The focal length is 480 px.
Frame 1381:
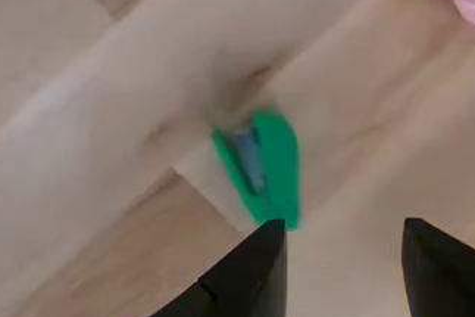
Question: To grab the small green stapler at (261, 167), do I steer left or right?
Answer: left

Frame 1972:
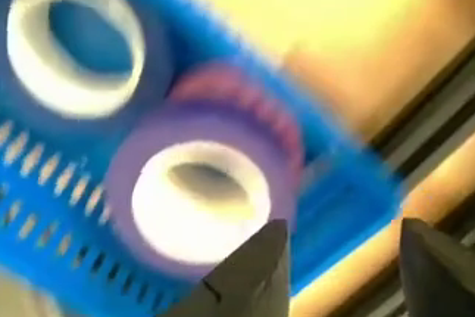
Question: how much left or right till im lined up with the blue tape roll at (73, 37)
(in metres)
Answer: About 0.097 m to the left.

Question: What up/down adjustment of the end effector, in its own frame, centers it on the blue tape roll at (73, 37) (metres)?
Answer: The blue tape roll at (73, 37) is 0.034 m up.

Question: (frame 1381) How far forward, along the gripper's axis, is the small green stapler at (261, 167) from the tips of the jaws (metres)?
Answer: Approximately 0.045 m.

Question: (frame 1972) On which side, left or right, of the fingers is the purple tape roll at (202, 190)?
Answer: Left, judging by the image.

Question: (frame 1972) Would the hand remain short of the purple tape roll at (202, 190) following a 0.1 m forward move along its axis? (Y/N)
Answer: N.

